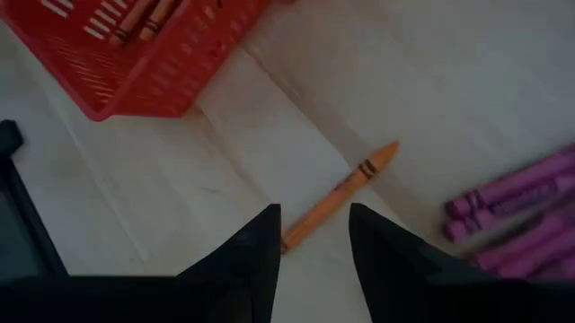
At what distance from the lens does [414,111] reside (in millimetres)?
151

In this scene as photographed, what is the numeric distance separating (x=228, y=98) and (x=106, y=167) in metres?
0.10

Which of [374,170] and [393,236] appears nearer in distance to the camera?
[393,236]

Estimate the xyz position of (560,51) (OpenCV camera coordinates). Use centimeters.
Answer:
(12.7, -5.2, 13.6)

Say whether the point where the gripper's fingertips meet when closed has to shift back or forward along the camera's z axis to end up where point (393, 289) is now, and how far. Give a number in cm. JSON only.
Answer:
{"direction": "back", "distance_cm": 3.7}

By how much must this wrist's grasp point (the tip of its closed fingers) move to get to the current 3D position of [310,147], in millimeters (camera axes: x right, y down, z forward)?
(1, -27, 56)

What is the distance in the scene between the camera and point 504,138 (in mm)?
138

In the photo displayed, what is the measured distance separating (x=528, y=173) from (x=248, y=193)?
0.14 meters

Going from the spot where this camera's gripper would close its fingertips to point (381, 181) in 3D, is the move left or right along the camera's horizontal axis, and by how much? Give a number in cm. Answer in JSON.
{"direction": "right", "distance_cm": 3.7}

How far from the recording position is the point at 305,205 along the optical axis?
0.529 ft

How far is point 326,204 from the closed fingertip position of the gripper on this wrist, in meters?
0.05

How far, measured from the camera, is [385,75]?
15.8 cm

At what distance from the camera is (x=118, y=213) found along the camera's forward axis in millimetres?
199

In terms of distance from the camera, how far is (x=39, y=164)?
227 millimetres

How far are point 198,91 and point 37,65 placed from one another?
172mm

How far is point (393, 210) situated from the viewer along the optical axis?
0.15m

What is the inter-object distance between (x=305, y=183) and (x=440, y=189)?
6.8cm

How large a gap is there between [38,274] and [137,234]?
0.09 metres

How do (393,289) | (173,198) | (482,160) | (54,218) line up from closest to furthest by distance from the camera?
1. (393,289)
2. (482,160)
3. (173,198)
4. (54,218)

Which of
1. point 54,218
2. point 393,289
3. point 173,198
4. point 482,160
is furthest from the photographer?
point 54,218

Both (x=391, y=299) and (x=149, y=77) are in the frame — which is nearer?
(x=391, y=299)

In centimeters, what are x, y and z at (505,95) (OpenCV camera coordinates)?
(10.4, -3.2, 14.0)

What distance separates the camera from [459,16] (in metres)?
0.15

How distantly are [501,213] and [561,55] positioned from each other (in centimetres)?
8.0

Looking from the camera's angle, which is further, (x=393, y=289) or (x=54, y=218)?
(x=54, y=218)

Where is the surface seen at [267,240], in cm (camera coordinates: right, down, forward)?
(-0.6, 2.0, 7.3)

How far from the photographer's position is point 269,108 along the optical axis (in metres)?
0.17
